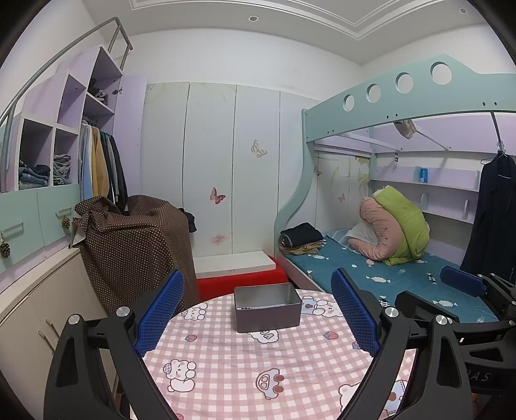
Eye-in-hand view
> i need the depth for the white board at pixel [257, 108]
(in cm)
156.3 centimeters
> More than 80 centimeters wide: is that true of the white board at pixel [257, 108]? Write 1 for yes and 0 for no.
0
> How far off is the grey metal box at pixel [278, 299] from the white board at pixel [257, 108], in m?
1.577 meters
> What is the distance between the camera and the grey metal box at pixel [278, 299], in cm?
48.9 centimeters
